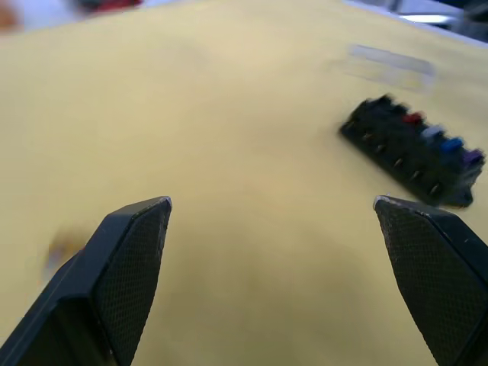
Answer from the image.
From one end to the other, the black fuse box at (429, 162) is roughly ten centimetres.
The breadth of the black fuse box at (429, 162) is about five centimetres.
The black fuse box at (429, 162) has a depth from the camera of twenty centimetres.
